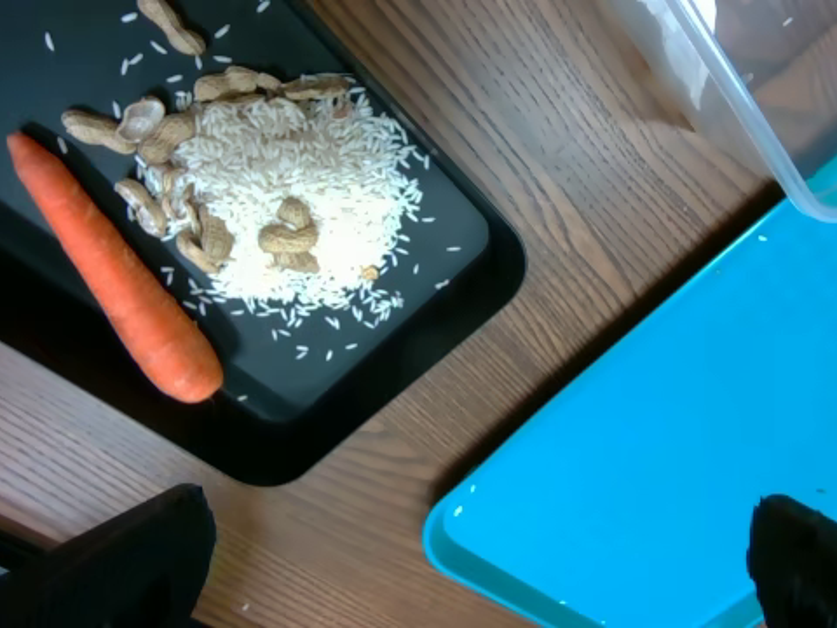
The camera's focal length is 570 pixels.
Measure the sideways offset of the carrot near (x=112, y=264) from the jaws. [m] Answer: About 0.162 meters left.
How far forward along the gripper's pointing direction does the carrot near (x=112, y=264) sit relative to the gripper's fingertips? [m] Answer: The carrot near (x=112, y=264): 0.158 meters.
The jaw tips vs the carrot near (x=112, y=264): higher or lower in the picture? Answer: In the picture, the jaw tips appear lower than the carrot near (x=112, y=264).
